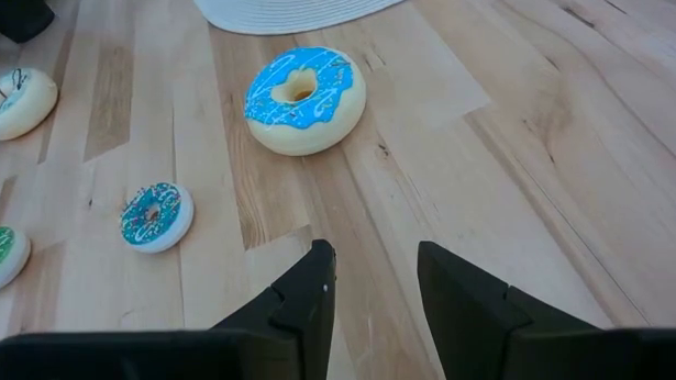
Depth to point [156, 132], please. Roughly 29.9 cm
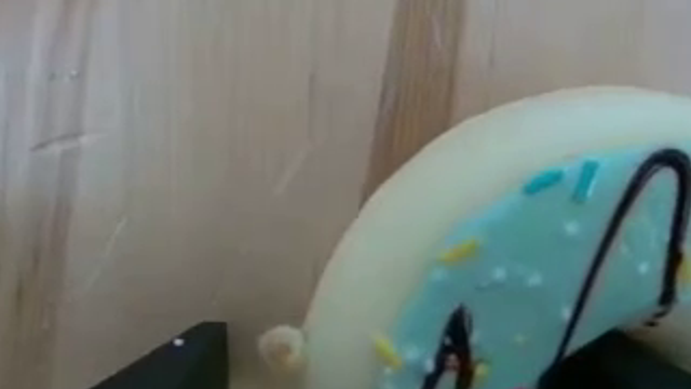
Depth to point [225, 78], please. Roughly 10.5 cm
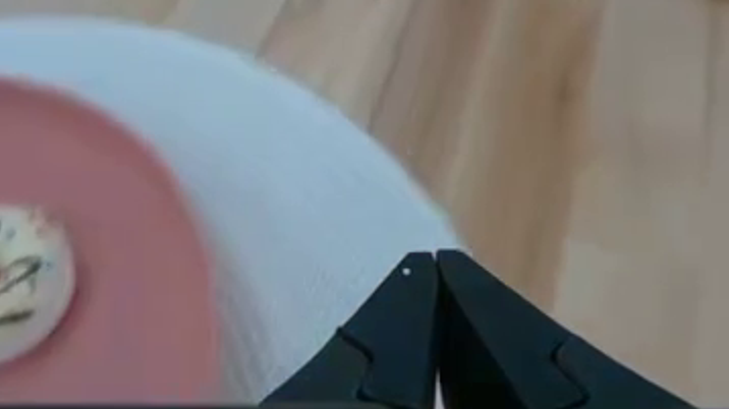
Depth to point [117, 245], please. Roughly 20.6 cm
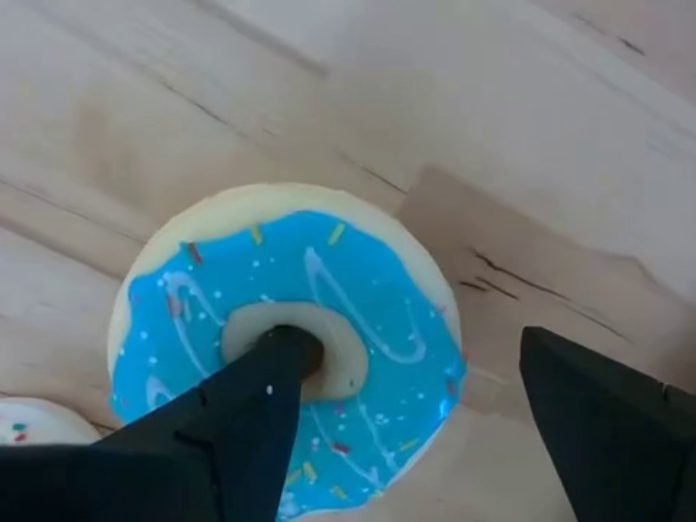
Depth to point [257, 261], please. Roughly 9.3 cm
